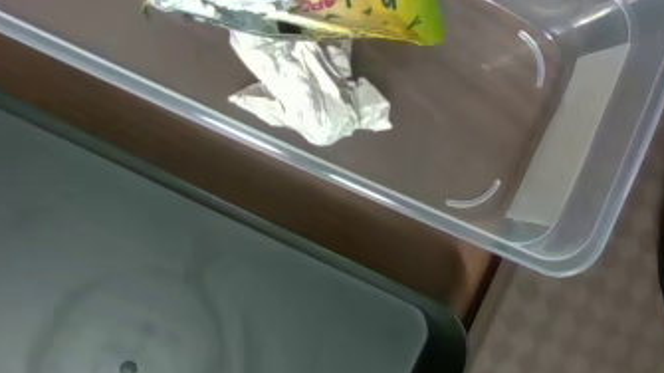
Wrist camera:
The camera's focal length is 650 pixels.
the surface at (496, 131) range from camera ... 0.329 m
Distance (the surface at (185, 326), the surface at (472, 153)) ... 0.164 m
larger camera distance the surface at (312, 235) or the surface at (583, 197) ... the surface at (312, 235)
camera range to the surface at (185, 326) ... 0.317 m
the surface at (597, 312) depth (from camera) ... 0.332 m
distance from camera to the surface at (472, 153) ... 0.328 m
